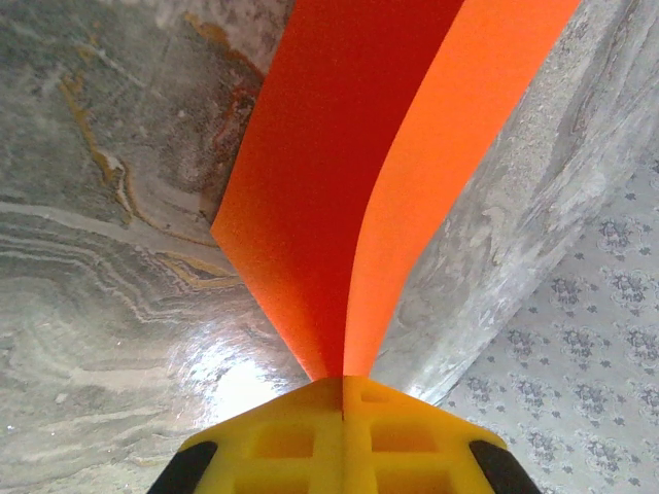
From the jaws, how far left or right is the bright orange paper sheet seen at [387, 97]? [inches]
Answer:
About 0.3 inches to the right, I think.
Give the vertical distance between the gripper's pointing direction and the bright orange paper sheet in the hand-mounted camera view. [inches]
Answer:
It's 2.6 inches up.
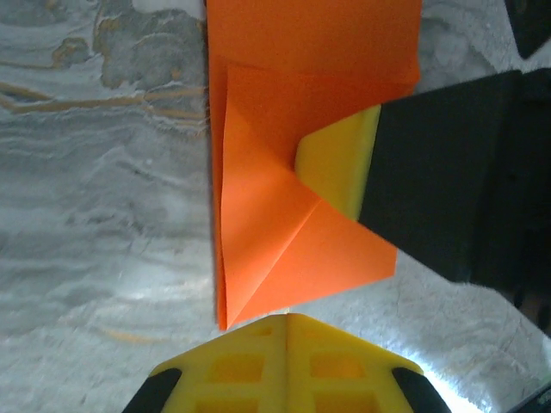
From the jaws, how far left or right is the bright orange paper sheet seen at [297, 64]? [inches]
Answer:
About 0.2 inches to the right, I think.
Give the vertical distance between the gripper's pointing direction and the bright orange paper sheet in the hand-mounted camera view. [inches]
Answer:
It's 2.6 inches up.
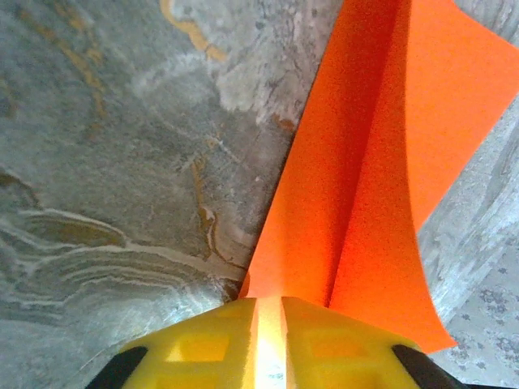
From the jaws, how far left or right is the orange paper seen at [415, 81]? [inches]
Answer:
About 1.7 inches to the right, I think.
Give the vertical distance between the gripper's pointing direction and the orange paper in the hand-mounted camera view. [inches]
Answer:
It's 2.4 inches up.
